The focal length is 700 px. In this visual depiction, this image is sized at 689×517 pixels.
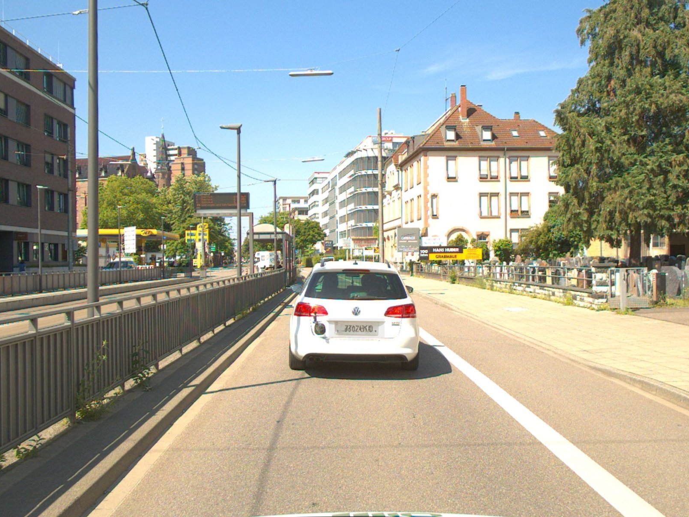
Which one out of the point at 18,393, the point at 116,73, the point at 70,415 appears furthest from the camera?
the point at 116,73

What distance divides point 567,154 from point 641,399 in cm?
2051

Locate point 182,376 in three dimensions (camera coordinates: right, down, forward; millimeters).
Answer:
(-1922, 1340, 8299)

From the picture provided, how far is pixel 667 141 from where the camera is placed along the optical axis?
1047 inches

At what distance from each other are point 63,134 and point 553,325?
183 feet

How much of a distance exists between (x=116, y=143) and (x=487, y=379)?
16.9ft

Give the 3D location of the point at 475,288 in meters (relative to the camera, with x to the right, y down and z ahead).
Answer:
(5.80, 1.25, 30.84)

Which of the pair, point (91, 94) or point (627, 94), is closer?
point (91, 94)

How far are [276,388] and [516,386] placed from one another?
9.40 ft

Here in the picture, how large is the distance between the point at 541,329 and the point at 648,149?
587 inches

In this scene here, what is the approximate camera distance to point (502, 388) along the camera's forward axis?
27.1 feet

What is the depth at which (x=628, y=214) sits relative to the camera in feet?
82.5

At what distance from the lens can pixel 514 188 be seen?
6711cm

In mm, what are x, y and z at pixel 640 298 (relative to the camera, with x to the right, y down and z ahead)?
(7903, 1010, 18521)

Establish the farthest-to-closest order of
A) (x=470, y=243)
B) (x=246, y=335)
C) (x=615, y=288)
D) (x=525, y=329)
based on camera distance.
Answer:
(x=470, y=243) → (x=615, y=288) → (x=525, y=329) → (x=246, y=335)

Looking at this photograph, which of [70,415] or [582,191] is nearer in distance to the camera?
[70,415]

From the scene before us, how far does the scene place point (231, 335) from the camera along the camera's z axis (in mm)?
12754

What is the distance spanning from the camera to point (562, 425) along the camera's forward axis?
641 centimetres

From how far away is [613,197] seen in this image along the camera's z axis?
2538 centimetres

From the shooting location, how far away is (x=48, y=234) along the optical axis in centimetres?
5684

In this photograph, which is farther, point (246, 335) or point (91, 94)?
point (246, 335)

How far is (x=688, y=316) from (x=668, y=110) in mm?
13777

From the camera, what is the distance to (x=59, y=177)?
2325 inches
